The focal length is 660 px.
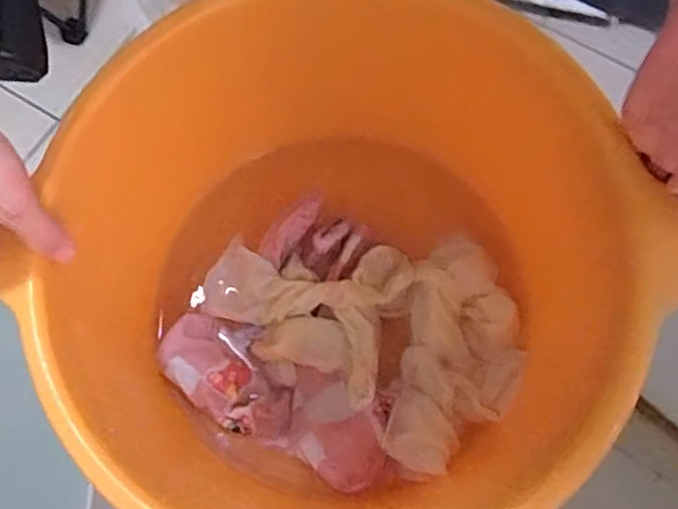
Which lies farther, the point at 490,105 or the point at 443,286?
the point at 443,286

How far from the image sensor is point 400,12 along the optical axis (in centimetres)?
44.8

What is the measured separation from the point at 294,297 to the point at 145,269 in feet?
0.398

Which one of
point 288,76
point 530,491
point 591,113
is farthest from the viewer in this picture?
point 288,76

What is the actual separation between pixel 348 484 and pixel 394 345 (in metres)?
0.124

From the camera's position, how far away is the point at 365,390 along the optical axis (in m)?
0.500

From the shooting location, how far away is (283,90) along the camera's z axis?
513 mm

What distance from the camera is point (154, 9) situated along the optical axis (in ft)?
1.916

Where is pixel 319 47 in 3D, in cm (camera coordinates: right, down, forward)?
(-1.5, -15.0, 48.5)

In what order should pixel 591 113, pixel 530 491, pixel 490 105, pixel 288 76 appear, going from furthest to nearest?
1. pixel 288 76
2. pixel 490 105
3. pixel 591 113
4. pixel 530 491

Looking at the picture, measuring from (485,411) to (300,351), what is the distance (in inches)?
5.94

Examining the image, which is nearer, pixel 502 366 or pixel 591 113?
pixel 591 113

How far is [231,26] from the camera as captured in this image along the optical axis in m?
0.488

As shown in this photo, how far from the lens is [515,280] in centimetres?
54.7

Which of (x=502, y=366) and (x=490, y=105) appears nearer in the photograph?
(x=490, y=105)

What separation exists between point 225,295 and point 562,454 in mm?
301

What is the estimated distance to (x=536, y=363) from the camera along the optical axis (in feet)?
1.663

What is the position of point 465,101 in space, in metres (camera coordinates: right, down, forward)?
(0.084, -0.102, 0.448)

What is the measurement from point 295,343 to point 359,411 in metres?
0.072

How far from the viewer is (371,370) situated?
0.507m

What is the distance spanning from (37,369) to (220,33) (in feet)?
0.906

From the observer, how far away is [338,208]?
603mm

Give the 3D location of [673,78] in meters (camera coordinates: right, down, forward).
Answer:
(0.159, -0.083, 0.322)
